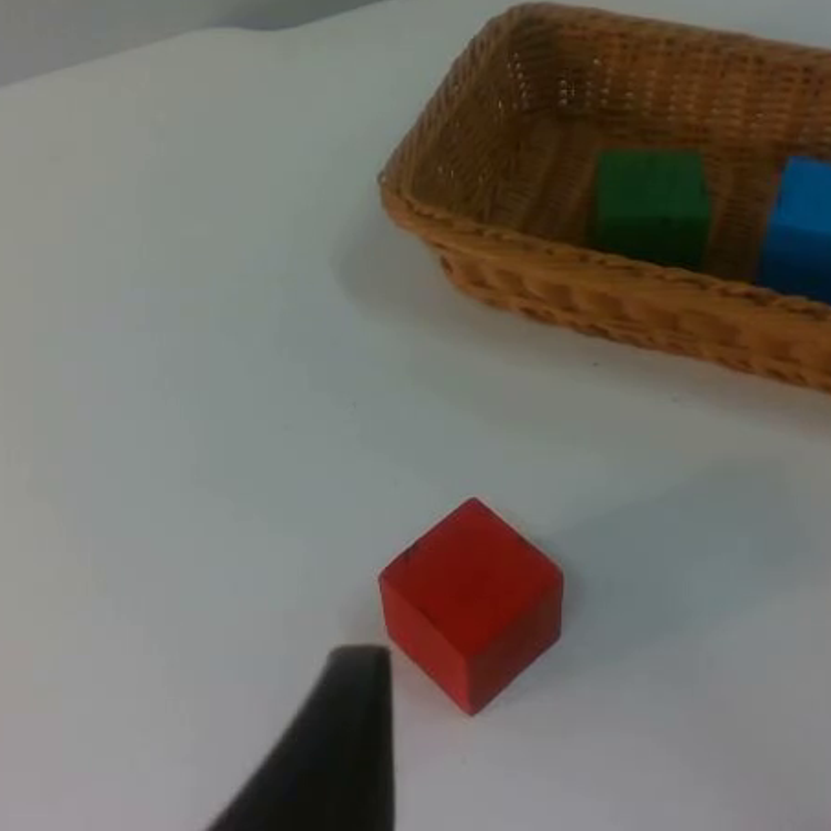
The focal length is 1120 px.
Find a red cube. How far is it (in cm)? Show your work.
Pixel: (472, 602)
Edge pixels: (415, 543), (533, 661)
Apparent span = sqrt((533 - 415)**2 + (661 - 543)**2) = 167 px
Physical span ~ 6.5 cm
Distance = focal length * physical span / apparent span = 1120 * 6.5 / 167 = 43.6 cm
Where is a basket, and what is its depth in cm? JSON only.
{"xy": [653, 309], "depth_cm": 49.9}
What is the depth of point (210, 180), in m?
0.64
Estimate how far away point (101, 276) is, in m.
0.59
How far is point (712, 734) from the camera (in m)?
0.41
